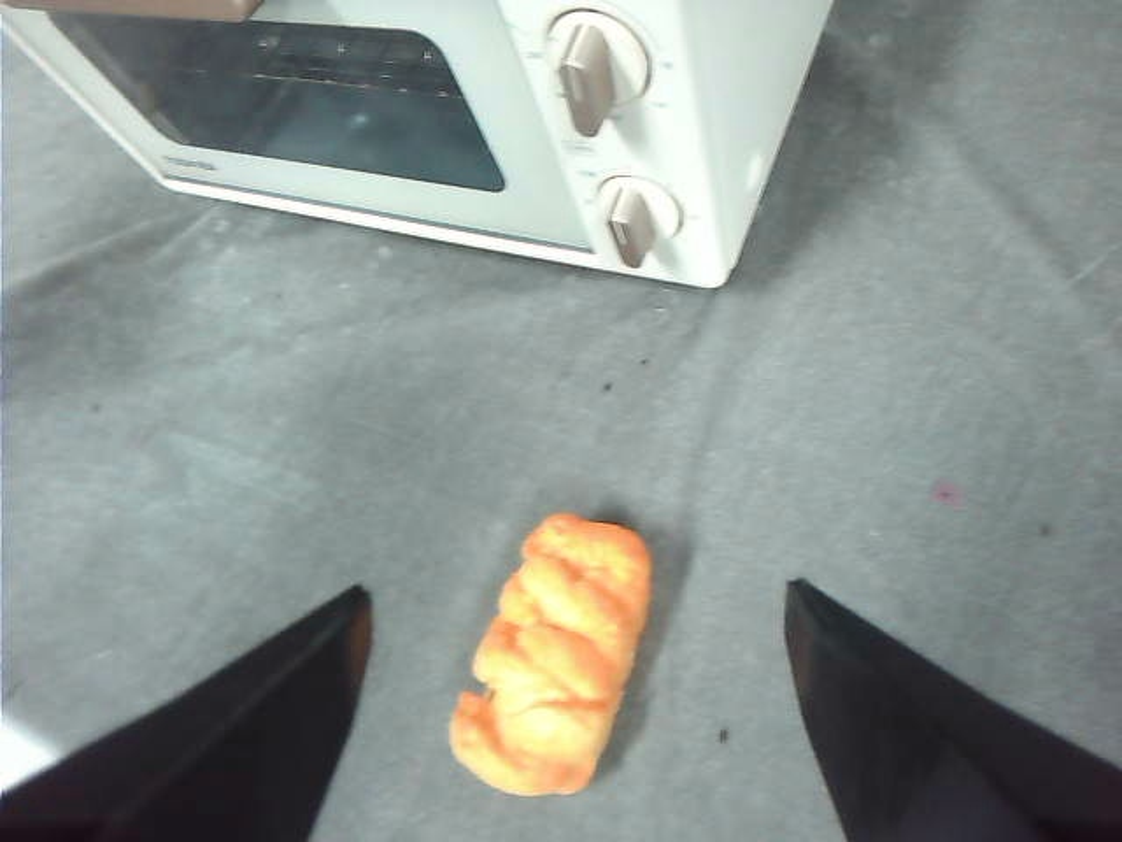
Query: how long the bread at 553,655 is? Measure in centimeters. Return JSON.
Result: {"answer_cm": 10.5}
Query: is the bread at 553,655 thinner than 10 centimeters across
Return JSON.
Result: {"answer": true}
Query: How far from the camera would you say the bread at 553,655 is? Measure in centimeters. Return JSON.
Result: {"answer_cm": 29.2}
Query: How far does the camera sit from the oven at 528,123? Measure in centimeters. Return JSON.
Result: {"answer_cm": 31.2}
